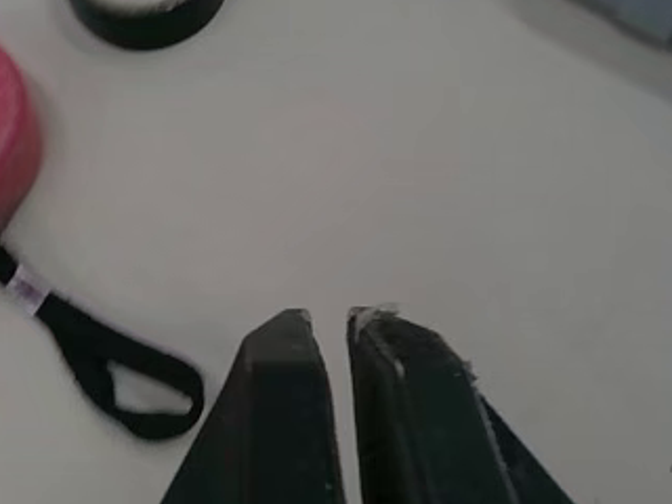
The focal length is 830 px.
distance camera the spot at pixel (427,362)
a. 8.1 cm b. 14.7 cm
a

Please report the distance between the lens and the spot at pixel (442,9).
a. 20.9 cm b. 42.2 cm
a

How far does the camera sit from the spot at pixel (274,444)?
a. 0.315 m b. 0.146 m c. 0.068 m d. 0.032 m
c

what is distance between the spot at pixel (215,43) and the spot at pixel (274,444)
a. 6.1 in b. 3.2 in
a

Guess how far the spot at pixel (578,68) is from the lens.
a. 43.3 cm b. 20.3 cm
b

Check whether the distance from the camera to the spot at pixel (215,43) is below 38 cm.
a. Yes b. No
a

